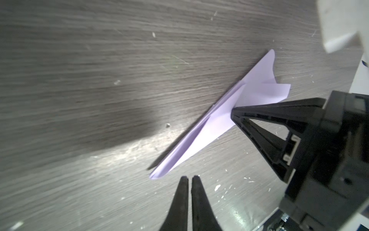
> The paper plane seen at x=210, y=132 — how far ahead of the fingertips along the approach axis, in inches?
roughly 2.5 inches
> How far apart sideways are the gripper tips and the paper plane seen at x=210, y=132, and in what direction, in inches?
right: 1.0 inches
